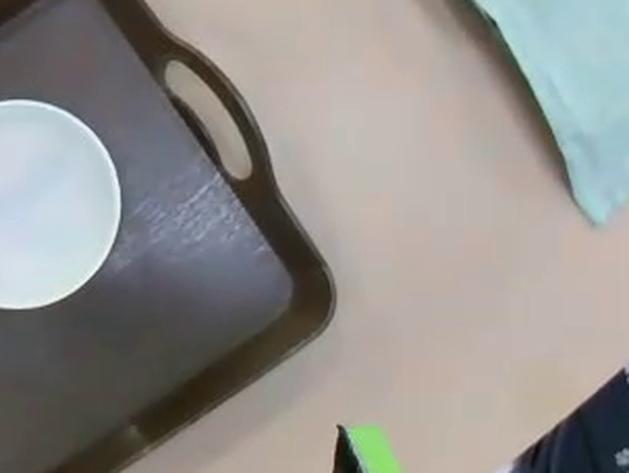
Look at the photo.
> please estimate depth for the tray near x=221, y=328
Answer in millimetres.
About 459 mm.
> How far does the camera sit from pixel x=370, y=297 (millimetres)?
About 482 mm.
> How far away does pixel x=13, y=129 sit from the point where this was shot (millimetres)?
About 398 mm.
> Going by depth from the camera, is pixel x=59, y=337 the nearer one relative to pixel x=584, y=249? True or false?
True.
